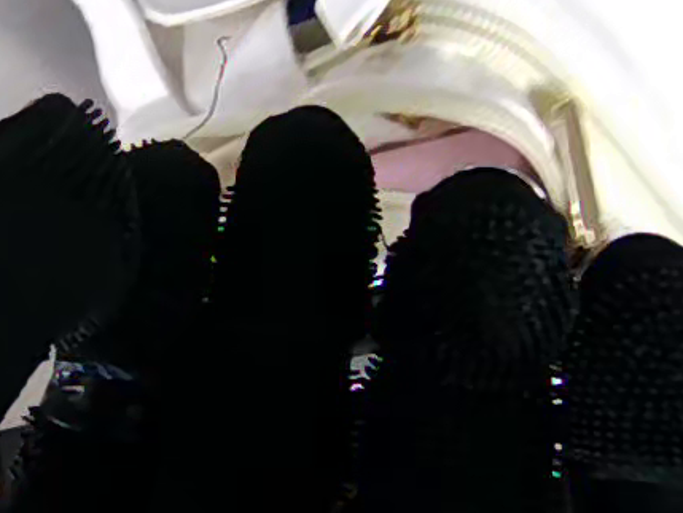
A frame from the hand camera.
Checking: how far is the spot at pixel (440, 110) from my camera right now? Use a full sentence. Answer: The camera is separated from the spot at pixel (440, 110) by 7.0in.
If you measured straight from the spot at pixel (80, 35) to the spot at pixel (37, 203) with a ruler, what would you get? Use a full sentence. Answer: The real-world distance between the spot at pixel (80, 35) and the spot at pixel (37, 203) is approximately 9.7in.
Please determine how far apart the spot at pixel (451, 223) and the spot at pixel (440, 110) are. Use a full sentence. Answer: Taking depth into account, the spot at pixel (451, 223) and the spot at pixel (440, 110) are 3.2in apart.
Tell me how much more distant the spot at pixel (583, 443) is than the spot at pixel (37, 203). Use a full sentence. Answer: From the camera, the spot at pixel (583, 443) is more distant than the spot at pixel (37, 203) by 1.1in.
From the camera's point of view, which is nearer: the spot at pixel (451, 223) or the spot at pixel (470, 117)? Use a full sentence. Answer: Of the spot at pixel (451, 223) and the spot at pixel (470, 117), the lower depth value goes to the spot at pixel (451, 223).
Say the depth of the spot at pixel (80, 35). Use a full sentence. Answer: The spot at pixel (80, 35) sits 12.0in from the camera.
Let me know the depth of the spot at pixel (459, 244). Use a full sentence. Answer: Relative to the camera, the spot at pixel (459, 244) sits at a depth of 3.9in.
